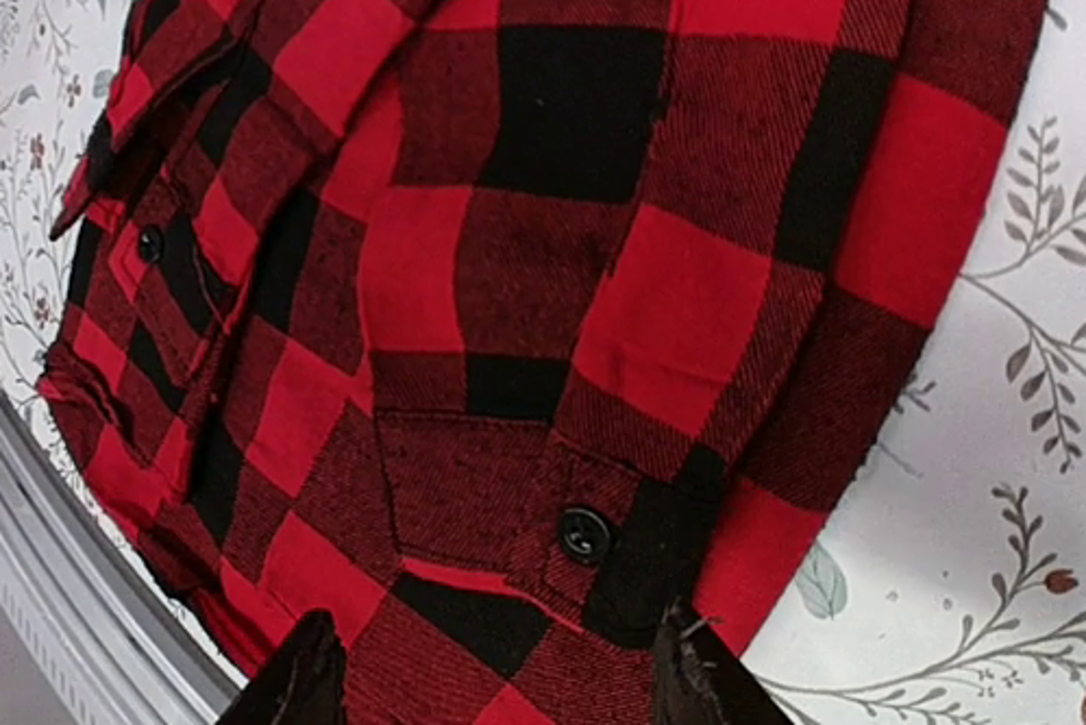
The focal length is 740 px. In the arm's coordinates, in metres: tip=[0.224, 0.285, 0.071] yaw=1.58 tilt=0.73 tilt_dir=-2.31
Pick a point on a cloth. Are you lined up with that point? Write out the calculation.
Cloth: pixel (534, 177)
Going straight down, the gripper lands at: (629, 541)
Gap right in the picture ≈ -0.022 m
Gap up in the picture ≈ 0.071 m
Picture right, in the arm's axes = (cos(yaw), sin(yaw)) = (cos(1.58), sin(1.58)) = (-0.009, 1.000)
Picture up, in the arm's axes = (-sin(yaw), cos(yaw)) = (-1.000, -0.009)
Move = gap right × picture right + gap up × picture up = -0.022 × (-0.009, 1.000) + 0.071 × (-1.000, -0.009) = (-0.071, -0.023) m
Goal = tip + move = (0.224, 0.285) + (-0.071, -0.023) = (0.153, 0.262) m
Length of the move = √((-0.071)² + (-0.023)²) = 0.075 m
Lined up (within 0.02 m)? 0.075 ≥ 0.02, so no
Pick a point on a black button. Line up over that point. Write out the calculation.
Black button: pixel (586, 536)
Going straight down, the gripper lands at: (629, 541)
Gap right in the picture ≈ -0.009 m
Gap up in the picture ≈ 0.000 m
Picture right, in the arm's axes = (cos(yaw), sin(yaw)) = (cos(1.58), sin(1.58)) = (-0.009, 1.000)
Picture up, in the arm's axes = (-sin(yaw), cos(yaw)) = (-1.000, -0.009)
Move = gap right × picture right + gap up × picture up = -0.009 × (-0.009, 1.000) + 0.000 × (-1.000, -0.009) = (0.000, -0.009) m
Goal = tip + move = (0.224, 0.285) + (0.000, -0.009) = (0.224, 0.276) m
Length of the move = √(0.000² + (-0.009)²) = 0.009 m
Lined up before the move (within 0.02 m)? 0.009 < 0.02, so yes
